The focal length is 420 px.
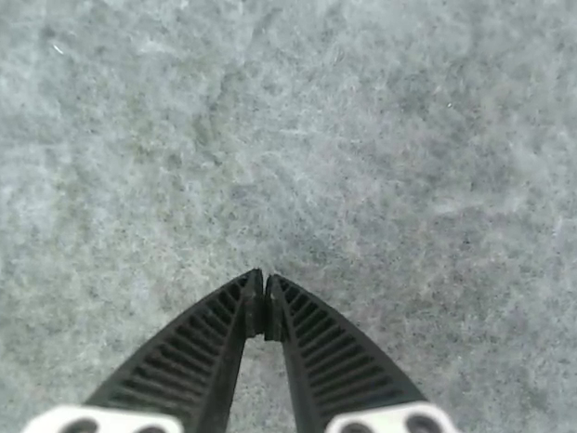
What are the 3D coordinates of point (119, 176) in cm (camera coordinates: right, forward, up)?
(-5.5, 13.9, 1.3)

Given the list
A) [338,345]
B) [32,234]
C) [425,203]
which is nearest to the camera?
[338,345]

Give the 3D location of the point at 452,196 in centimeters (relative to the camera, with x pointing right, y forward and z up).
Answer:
(6.2, 15.8, 0.8)

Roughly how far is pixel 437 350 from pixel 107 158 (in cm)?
13.5

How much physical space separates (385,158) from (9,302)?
0.134 metres

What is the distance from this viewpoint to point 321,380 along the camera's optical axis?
0.089m

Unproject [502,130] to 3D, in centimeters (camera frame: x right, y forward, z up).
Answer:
(8.3, 16.2, 3.3)

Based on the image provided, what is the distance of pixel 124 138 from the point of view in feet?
0.458

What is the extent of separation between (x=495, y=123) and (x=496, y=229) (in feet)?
0.136

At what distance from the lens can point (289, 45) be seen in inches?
5.86

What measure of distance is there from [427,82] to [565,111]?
0.060m

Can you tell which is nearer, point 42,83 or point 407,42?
point 42,83

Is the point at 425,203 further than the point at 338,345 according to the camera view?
Yes

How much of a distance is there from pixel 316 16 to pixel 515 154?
92mm

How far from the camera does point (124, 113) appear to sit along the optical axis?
0.458 feet

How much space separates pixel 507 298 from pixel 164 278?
0.128 meters

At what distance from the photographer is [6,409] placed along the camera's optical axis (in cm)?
13.3

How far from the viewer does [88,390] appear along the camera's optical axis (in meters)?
0.137

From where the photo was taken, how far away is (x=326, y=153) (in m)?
0.151

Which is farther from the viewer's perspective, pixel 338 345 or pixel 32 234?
pixel 32 234

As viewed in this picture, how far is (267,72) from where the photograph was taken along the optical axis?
147 mm

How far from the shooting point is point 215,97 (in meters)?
0.144

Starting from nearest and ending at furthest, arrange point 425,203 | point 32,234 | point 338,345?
1. point 338,345
2. point 32,234
3. point 425,203
